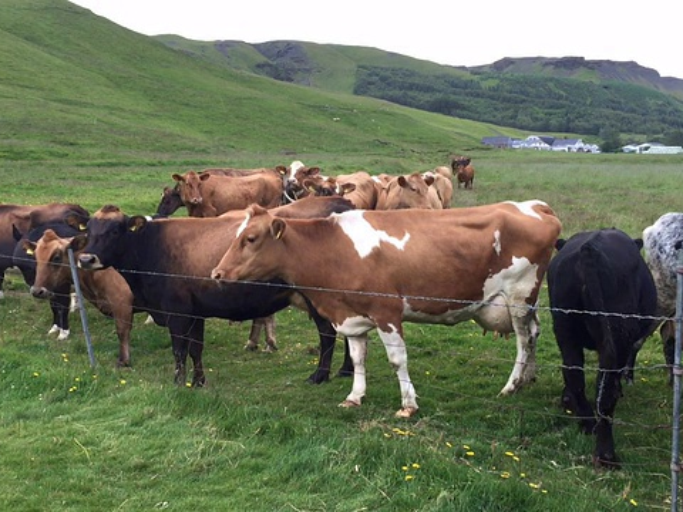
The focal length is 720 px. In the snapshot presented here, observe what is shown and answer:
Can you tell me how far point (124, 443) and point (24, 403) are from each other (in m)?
1.93

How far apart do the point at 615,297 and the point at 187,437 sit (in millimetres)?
4284

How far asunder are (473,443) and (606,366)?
1.44m

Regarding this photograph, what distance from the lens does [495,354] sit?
1051 centimetres

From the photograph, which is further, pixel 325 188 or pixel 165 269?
pixel 325 188

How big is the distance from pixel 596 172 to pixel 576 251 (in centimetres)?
4193

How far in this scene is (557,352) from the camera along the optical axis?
10437 mm

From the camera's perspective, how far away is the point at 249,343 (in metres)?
11.3

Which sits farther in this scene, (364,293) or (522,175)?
(522,175)

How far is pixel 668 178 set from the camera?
131 ft

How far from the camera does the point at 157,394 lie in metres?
7.65

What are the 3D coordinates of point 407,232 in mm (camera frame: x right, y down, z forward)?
(780, -277, 8523)

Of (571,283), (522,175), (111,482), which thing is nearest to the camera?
(111,482)

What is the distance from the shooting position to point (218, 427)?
689 centimetres

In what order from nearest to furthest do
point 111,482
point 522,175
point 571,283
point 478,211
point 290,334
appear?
point 111,482
point 571,283
point 478,211
point 290,334
point 522,175

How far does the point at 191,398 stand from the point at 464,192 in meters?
31.2

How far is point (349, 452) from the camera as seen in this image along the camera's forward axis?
6094mm

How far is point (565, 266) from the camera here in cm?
725

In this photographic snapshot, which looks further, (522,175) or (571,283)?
(522,175)

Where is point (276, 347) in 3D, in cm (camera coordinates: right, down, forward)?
(-101, 143, 1130)

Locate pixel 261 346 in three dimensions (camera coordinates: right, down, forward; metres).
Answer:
(-1.28, 1.44, 11.52)

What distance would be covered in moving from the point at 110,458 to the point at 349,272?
3.30 m

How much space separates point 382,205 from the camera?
1936cm
